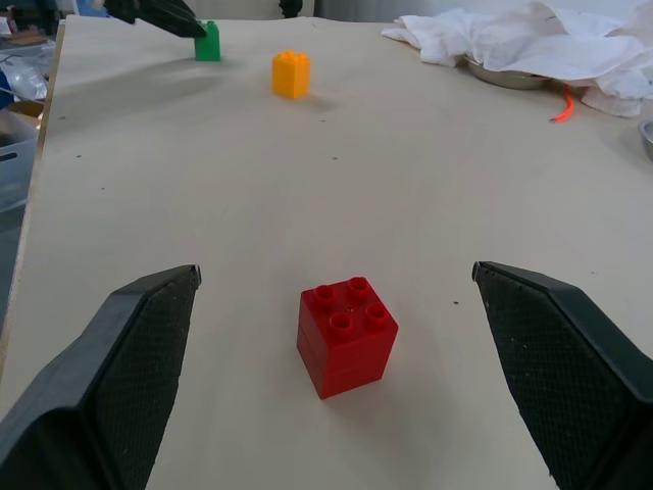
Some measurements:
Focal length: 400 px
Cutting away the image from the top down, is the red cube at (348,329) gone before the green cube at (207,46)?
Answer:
No.
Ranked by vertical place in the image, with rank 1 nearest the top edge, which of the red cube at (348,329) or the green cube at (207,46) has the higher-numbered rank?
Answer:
The red cube.
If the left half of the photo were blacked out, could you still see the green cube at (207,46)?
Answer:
No.
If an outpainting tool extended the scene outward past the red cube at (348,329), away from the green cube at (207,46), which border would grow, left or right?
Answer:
Right.
